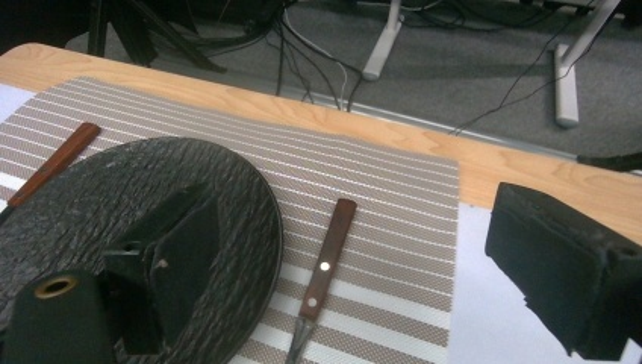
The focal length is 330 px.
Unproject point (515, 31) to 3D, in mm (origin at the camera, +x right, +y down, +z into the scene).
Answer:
(935, -723, 1555)

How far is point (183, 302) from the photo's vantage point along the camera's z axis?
0.073 metres

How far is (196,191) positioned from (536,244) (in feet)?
0.277

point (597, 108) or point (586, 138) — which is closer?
point (586, 138)

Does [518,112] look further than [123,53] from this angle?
No

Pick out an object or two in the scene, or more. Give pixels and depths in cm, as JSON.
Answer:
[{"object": "placemat", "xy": [379, 205], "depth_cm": 27.8}, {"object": "fork", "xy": [326, 276], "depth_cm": 23.5}, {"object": "plate", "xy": [114, 205], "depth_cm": 26.4}]

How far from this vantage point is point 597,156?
112.8cm

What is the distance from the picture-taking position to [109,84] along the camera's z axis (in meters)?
0.388

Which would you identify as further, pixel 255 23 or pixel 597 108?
pixel 255 23

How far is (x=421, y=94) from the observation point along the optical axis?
130.4 cm

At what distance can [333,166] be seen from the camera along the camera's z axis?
306 mm

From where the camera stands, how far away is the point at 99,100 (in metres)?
0.357

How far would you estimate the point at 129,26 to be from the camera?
50.07 inches

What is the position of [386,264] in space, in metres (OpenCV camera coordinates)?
(0.051, 0.062, 0.248)

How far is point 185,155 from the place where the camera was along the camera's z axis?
0.928 feet

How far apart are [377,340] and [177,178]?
0.200 m

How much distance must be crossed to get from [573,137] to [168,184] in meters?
1.387

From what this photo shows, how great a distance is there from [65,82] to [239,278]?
0.342 meters
